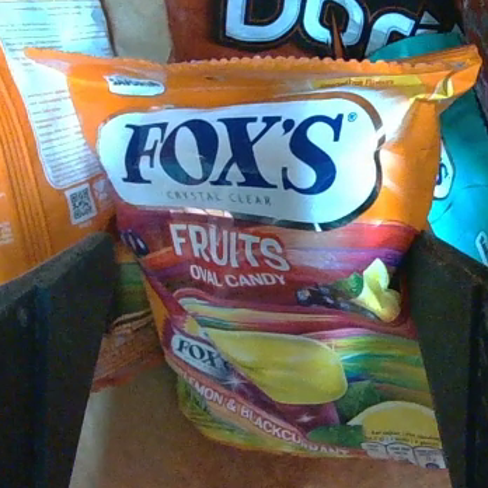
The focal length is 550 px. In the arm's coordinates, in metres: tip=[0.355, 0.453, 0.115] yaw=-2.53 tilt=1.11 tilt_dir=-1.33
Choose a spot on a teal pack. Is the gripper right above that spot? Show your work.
Teal pack: at (469, 190)
Where the gripper would land: (257, 242)
Offset right in the picture ≈ 0.073 m
Offset up in the picture ≈ 0.016 m
Picture right, in the arm's axes = (cos(yaw), sin(yaw)) = (cos(-2.53), sin(-2.53)) = (-0.819, -0.574)
Picture up, in the arm's axes = (-sin(yaw), cos(yaw)) = (0.574, -0.819)
Move = offset right × picture right + offset up × picture up = 0.073 × (-0.819, -0.574) + 0.016 × (0.574, -0.819) = (-0.051, -0.055) m
Target = tip + move = (0.355, 0.453) + (-0.051, -0.055) = (0.304, 0.398) m
Distance to move = √((-0.051)² + (-0.055)²) = 0.075 m
Lined up (within 0.02 m)? 0.075 ≥ 0.02, so no
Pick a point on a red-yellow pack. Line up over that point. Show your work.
Red-yellow pack: at (269, 358)
Where the gripper would land: (257, 242)
Offset right in the picture ≈ 0.003 m
Offset up in the picture ≈ -0.031 m
Picture right, in the arm's axes = (cos(yaw), sin(yaw)) = (cos(-2.53), sin(-2.53)) = (-0.819, -0.574)
Picture up, in the arm's axes = (-sin(yaw), cos(yaw)) = (0.574, -0.819)
Move = offset right × picture right + offset up × picture up = 0.003 × (-0.819, -0.574) + (-0.031) × (0.574, -0.819) = (-0.020, 0.024) m
Target = tip + move = (0.355, 0.453) + (-0.020, 0.024) = (0.335, 0.477) m
Distance to move = √((-0.020)² + 0.024²) = 0.031 m
Lined up before the move (within 0.02 m)? 0.031 ≥ 0.02, so no
